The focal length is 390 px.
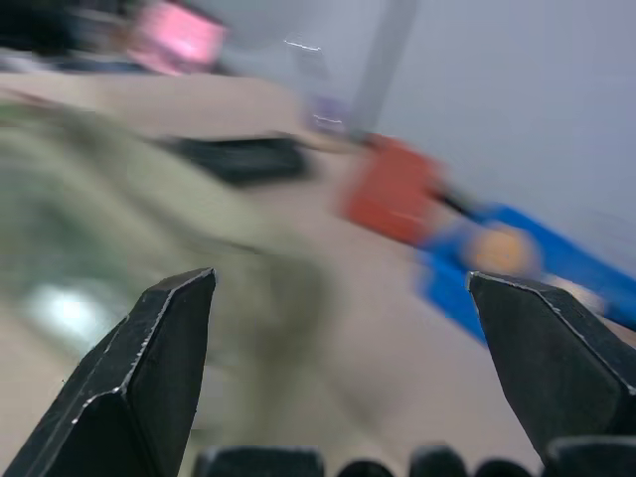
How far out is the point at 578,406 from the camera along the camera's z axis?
0.065 m

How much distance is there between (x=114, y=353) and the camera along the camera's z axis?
6.3cm

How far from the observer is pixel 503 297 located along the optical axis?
88 millimetres

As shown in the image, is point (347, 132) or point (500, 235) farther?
point (347, 132)

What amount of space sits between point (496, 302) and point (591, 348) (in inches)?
1.15

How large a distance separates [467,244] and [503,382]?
427mm

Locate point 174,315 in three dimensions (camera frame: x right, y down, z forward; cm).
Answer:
(-2.6, 1.4, 7.4)

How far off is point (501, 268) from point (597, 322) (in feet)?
1.444

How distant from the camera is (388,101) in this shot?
0.949 metres

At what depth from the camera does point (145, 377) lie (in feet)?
0.202

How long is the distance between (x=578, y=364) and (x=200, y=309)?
0.075m

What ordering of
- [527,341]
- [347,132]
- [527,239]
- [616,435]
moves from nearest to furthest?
[616,435], [527,341], [527,239], [347,132]

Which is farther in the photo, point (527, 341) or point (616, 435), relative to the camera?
point (527, 341)

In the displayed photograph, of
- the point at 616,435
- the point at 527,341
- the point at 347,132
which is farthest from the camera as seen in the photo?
the point at 347,132

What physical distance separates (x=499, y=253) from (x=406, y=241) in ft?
0.374

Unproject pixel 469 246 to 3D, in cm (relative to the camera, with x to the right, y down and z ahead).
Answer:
(19.3, 0.9, 49.3)

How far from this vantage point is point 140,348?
0.063 meters

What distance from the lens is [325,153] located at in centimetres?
70.8

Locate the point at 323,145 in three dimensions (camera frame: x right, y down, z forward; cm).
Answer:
(1.5, -16.8, 70.8)

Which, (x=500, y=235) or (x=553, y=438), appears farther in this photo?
(x=500, y=235)

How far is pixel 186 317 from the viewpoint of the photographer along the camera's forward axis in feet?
0.264

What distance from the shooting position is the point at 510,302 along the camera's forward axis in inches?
3.36
